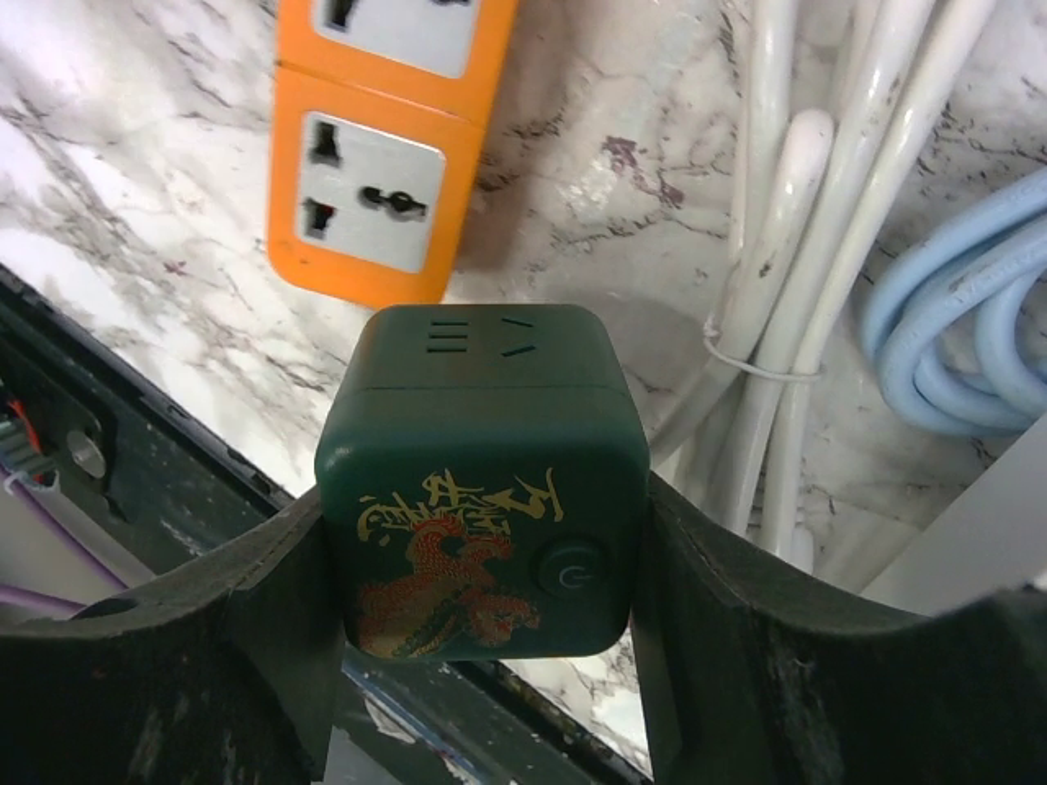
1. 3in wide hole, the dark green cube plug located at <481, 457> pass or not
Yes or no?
yes
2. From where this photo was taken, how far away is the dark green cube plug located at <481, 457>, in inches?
Estimated at 4.0in.
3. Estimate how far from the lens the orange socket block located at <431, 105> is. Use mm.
Around 145mm.
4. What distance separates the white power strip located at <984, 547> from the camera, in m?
The white power strip located at <984, 547> sits about 0.124m away.
